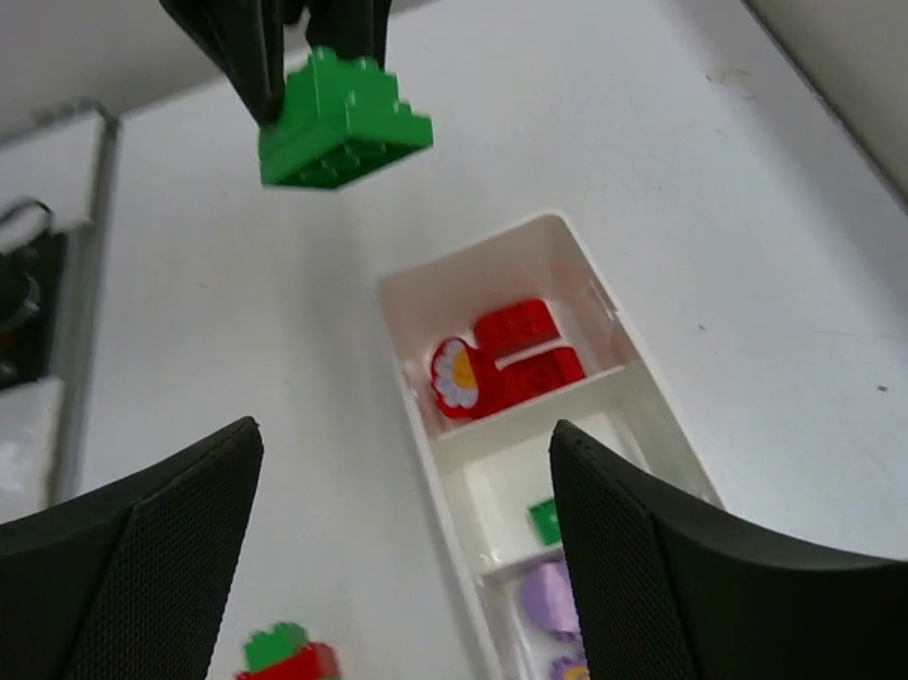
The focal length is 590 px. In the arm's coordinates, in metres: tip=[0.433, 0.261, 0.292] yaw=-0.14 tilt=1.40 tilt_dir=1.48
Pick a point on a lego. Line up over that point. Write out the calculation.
Lego: pixel (346, 126)
Going straight down, the gripper lands at: (518, 582)
Error right in the image ≈ -0.012 m
Error up in the image ≈ 0.085 m
Image right, in the arm's axes = (cos(yaw), sin(yaw)) = (cos(-0.14), sin(-0.14)) = (0.990, -0.140)
Image up, in the arm's axes = (-sin(yaw), cos(yaw)) = (0.140, 0.990)
Move = error right × image right + error up × image up = -0.012 × (0.990, -0.140) + 0.085 × (0.140, 0.990) = (0.000, 0.086) m
Target = tip + move = (0.433, 0.261) + (0.000, 0.086) = (0.433, 0.347) m
Length of the move = √(0.000² + 0.086²) = 0.086 m
Already lined up (within 0.02 m)? 0.086 ≥ 0.02, so no
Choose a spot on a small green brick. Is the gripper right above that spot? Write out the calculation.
Small green brick: pixel (273, 644)
Going straight down, the gripper lands at: (518, 582)
Error right in the image ≈ -0.161 m
Error up in the image ≈ -0.034 m
Image right, in the arm's axes = (cos(yaw), sin(yaw)) = (cos(-0.14), sin(-0.14)) = (0.990, -0.140)
Image up, in the arm's axes = (-sin(yaw), cos(yaw)) = (0.140, 0.990)
Move = error right × image right + error up × image up = -0.161 × (0.990, -0.140) + (-0.034) × (0.140, 0.990) = (-0.164, -0.011) m
Target = tip + move = (0.433, 0.261) + (-0.164, -0.011) = (0.269, 0.250) m
Length of the move = √((-0.164)² + (-0.011)²) = 0.164 m
Lined up (within 0.02 m)? 0.164 ≥ 0.02, so no
